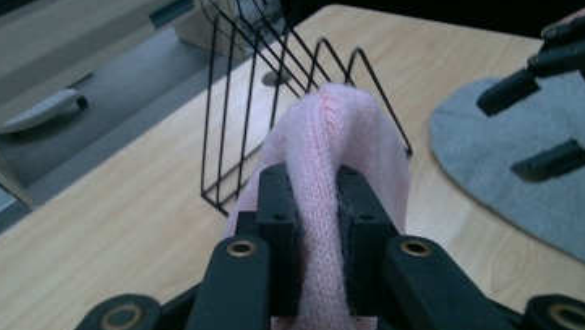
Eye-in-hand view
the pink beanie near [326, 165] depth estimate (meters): 0.096
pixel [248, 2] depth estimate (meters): 2.086
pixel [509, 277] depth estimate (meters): 0.299
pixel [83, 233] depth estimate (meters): 0.399
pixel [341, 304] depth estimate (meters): 0.080
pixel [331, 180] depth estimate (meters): 0.094
